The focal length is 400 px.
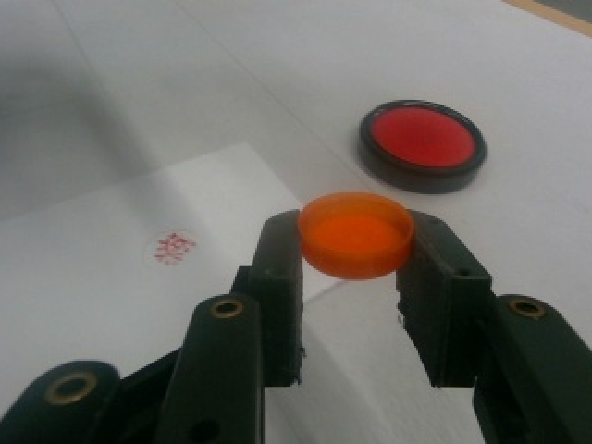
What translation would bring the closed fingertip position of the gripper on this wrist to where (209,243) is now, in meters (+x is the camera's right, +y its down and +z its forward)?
(-0.051, 0.003, 0.065)

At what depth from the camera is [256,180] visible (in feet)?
0.672

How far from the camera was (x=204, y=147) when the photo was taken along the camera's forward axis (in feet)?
0.727

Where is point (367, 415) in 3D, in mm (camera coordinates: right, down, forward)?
(23, 63, 129)

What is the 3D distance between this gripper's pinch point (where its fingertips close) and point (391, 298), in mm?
58

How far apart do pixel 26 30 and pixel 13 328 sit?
25.8 cm

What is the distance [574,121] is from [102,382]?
0.970 feet

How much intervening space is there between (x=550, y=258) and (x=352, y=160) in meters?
0.106

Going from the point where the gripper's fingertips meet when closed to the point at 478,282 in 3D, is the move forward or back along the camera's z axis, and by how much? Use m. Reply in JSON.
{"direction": "back", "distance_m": 0.043}

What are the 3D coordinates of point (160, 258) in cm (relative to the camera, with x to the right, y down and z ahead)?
(-5.6, 1.5, 17.1)

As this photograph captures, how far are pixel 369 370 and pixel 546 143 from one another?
18.5cm

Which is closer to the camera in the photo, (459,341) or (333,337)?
(459,341)

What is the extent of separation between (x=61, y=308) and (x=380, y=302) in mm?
121

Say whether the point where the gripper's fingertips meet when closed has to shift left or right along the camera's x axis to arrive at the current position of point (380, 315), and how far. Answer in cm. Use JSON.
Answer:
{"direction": "right", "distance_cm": 1.8}

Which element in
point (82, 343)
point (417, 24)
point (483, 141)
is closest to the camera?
point (82, 343)

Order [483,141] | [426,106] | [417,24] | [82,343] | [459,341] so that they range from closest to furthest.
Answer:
[459,341]
[82,343]
[483,141]
[426,106]
[417,24]

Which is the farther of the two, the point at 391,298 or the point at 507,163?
the point at 507,163

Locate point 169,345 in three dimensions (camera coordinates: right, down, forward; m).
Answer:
(-0.045, 0.044, 0.145)

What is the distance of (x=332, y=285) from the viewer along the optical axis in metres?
0.163

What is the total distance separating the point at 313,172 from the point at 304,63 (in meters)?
0.119

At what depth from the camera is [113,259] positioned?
17.0cm

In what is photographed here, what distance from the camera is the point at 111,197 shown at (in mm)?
195

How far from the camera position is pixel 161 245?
6.92 inches

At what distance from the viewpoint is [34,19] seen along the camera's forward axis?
319 mm

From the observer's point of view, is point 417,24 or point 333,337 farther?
point 417,24

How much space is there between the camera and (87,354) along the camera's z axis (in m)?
0.143

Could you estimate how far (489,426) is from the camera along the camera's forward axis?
0.066 m
